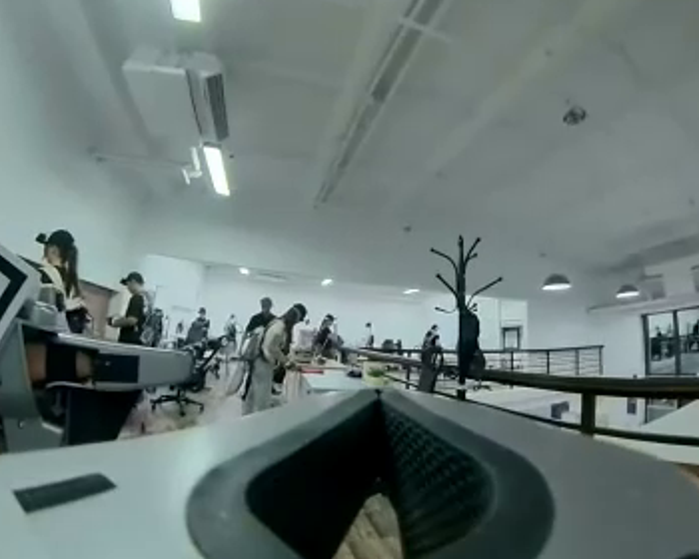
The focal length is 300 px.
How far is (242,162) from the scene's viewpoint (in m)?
4.12

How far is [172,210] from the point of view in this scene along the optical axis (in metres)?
4.84

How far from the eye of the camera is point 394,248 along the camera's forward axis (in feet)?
18.69

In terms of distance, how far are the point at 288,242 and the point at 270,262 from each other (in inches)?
18.83

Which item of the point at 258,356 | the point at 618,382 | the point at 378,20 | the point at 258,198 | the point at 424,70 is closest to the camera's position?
the point at 618,382

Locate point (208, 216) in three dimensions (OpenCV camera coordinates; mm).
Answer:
(-2486, -1056, 4994)

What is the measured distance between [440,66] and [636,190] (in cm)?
408.2

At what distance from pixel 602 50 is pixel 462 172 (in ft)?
8.25

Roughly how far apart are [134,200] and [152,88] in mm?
3085

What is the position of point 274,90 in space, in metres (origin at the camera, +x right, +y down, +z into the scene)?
(-0.813, -1.924, 2.719)

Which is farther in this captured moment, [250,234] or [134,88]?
[250,234]

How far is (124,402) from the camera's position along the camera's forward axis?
0.20 meters

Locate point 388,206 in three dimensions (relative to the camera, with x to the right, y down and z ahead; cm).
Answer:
(73.5, -138.5, 554.7)

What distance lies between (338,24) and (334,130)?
1360mm

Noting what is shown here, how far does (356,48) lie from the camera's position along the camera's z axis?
216.4 cm

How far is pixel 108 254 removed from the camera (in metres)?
3.92

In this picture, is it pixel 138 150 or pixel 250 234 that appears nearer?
pixel 138 150

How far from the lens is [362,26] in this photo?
6.378 ft

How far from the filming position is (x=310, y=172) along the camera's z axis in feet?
14.30

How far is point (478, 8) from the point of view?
1.69 metres

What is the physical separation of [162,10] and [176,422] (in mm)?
4178

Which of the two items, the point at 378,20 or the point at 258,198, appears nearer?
the point at 378,20

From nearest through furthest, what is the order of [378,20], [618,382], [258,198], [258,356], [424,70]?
[618,382] < [378,20] < [424,70] < [258,356] < [258,198]
